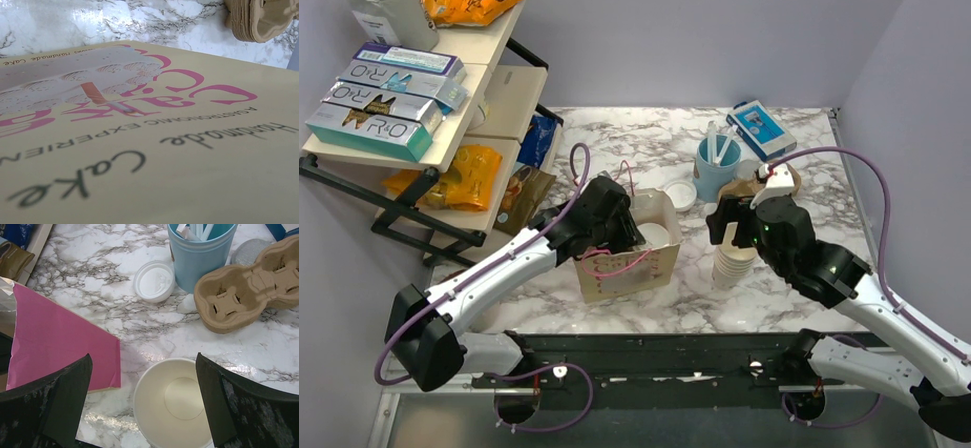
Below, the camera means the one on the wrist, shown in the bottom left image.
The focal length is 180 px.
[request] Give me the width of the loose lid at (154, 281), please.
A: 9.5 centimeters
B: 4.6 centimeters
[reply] A
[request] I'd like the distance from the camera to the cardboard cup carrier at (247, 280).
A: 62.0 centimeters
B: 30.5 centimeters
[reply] B
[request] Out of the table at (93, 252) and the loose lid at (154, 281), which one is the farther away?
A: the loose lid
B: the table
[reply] B
